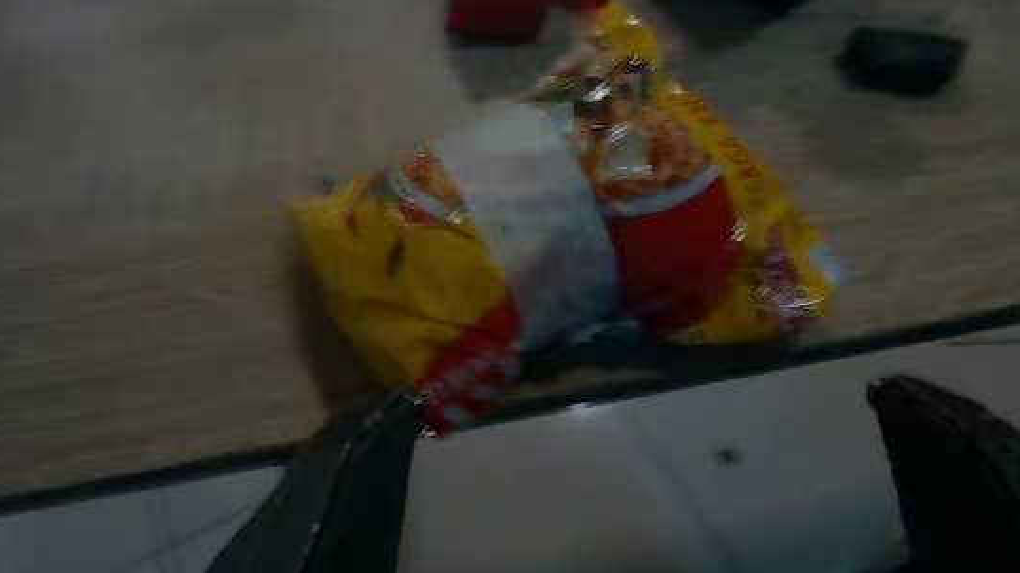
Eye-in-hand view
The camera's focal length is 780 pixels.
Input: What is the maximum extent of the small black block? (in millimetres)
Output: 44 mm
Input: please estimate depth for the small black block
(in millimetres)
Output: 289 mm
